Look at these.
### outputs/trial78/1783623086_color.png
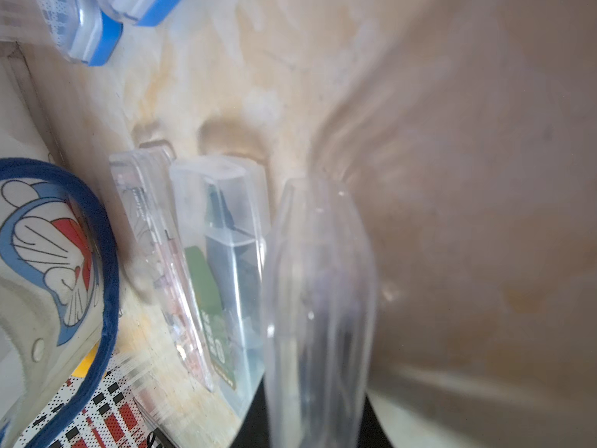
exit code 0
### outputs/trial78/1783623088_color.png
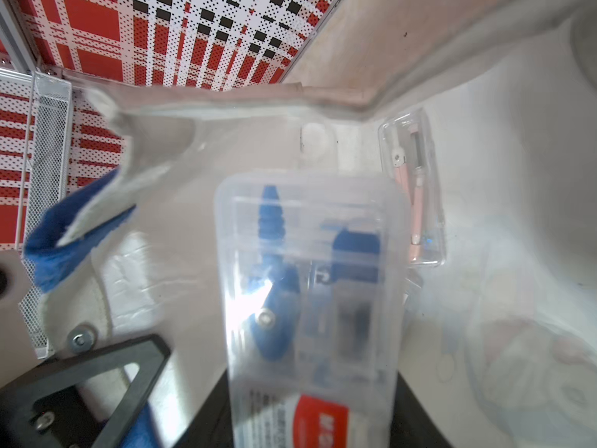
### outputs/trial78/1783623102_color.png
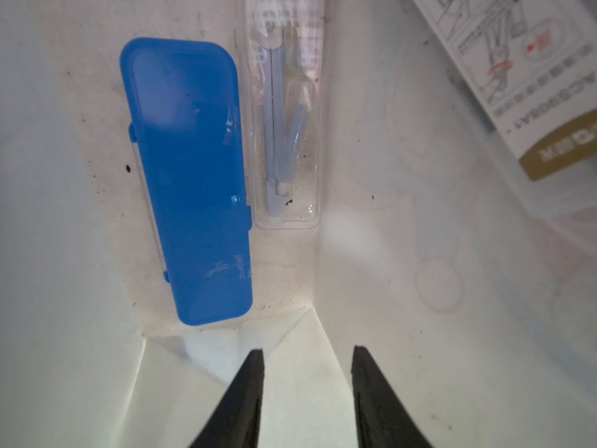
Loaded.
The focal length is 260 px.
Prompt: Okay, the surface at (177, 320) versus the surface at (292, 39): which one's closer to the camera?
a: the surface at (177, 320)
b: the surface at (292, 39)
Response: b

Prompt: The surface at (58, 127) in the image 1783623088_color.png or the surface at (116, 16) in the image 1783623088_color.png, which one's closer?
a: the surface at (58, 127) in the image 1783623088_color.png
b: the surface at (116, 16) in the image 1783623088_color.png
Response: b

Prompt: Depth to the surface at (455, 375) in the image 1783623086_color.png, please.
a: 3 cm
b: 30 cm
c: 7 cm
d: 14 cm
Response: c

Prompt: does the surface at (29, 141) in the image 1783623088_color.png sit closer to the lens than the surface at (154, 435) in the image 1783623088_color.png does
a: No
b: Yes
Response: a

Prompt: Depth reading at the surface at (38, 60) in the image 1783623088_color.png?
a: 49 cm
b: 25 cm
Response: a

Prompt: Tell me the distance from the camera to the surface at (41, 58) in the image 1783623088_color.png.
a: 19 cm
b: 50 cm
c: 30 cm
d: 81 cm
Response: b

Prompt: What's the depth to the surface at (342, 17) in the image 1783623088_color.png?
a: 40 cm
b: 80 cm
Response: a

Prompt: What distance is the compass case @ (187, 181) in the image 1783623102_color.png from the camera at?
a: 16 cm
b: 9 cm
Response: a

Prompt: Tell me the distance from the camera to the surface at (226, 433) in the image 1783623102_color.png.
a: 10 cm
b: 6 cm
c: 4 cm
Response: b

